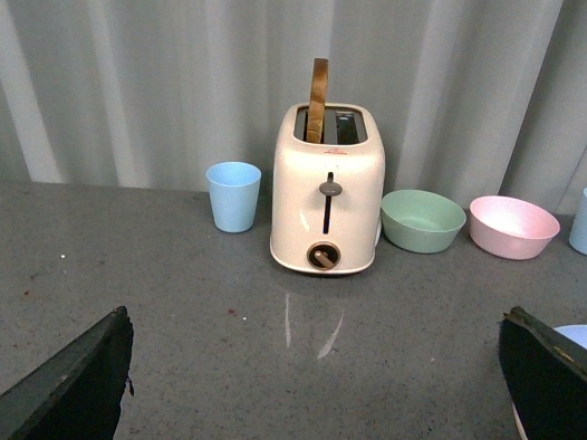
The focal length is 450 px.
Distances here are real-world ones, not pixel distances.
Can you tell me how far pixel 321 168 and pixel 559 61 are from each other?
1.305 feet

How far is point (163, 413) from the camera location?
1.264 feet

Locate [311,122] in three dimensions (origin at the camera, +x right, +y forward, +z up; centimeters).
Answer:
(2.2, 54.2, 11.8)

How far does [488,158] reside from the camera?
68.5cm

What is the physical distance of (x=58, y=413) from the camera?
68 millimetres

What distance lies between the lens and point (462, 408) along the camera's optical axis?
1.348 ft

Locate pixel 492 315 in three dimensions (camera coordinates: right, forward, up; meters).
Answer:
(0.233, 0.528, -0.112)

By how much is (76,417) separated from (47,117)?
751 mm

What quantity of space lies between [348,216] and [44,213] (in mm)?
480

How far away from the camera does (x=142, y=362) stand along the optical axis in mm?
433

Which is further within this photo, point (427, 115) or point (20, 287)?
point (427, 115)

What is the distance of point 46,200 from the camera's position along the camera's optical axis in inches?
28.12

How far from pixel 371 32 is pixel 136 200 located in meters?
0.44

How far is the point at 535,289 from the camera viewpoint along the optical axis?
576 mm

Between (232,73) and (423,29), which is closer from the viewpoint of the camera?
(423,29)

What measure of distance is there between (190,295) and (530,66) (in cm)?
52.9

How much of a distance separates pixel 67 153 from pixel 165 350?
0.47m

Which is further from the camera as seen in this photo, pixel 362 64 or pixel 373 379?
pixel 362 64

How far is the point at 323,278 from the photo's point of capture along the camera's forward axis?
0.57 m

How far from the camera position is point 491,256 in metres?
0.64

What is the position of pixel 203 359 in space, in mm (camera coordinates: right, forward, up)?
(-91, 442, -140)

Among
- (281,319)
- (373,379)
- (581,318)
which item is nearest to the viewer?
(373,379)

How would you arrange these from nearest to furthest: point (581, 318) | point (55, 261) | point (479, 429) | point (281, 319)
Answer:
point (479, 429), point (281, 319), point (581, 318), point (55, 261)
